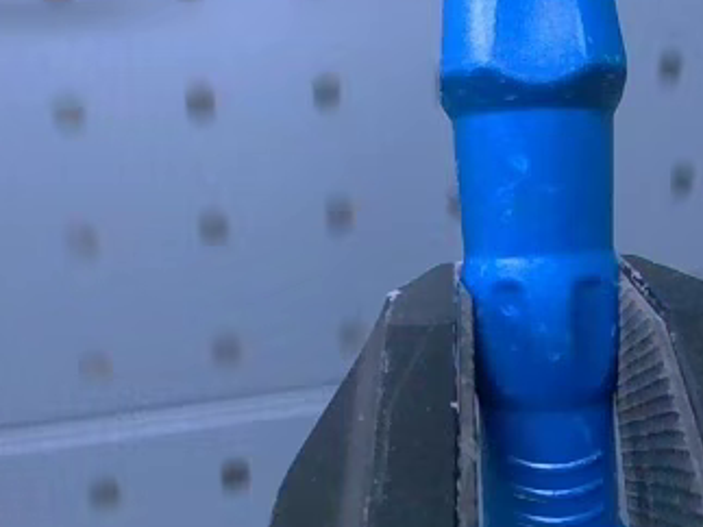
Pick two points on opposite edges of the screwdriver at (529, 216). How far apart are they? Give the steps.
Actual size ~ 1.7 cm
Edge pixels: (463, 218), (613, 214)
Size in the image = sqrt((613 - 463)**2 + (218 - 214)**2) = 150 px
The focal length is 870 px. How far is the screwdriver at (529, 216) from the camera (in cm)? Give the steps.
Depth = focal length * actual size / size in the image = 870 * 1.7 / 150 = 9.9 cm
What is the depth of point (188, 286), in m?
0.181
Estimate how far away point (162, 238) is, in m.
0.180
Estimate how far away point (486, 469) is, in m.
0.096
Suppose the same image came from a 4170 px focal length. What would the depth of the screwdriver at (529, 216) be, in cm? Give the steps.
Depth = focal length * actual size / size in the image = 4170 * 1.7 / 150 = 47.3 cm
